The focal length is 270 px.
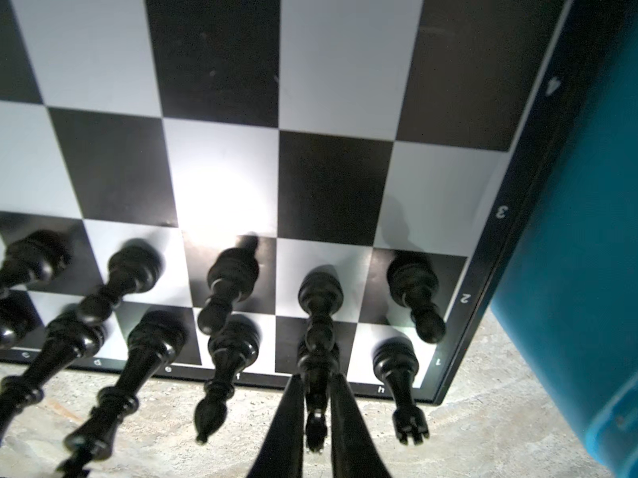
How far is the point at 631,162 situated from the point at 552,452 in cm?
19.3

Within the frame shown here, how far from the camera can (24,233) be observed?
89 millimetres

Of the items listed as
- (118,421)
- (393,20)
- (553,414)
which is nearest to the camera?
(393,20)

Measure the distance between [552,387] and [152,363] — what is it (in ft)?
0.435

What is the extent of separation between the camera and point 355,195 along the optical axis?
0.081 meters

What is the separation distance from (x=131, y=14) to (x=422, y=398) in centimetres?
16.1

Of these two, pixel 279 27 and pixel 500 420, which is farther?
pixel 500 420

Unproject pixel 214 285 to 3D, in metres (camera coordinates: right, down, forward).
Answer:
(-0.033, 0.014, 0.085)

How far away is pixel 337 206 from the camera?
0.083 meters

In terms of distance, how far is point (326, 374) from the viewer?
3.73 inches

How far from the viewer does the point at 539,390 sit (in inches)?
5.70

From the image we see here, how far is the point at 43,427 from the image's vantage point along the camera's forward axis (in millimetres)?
177

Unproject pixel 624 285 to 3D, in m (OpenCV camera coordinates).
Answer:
(0.071, 0.010, 0.064)

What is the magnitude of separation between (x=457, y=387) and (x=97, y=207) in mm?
177

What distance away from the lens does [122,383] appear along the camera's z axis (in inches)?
3.48

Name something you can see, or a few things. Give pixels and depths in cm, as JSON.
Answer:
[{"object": "board", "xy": [221, 165], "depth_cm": 7.8}, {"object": "blue tray", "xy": [606, 248], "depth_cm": 6.8}]

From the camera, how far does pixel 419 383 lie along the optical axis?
0.389 feet

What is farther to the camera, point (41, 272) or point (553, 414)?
point (553, 414)
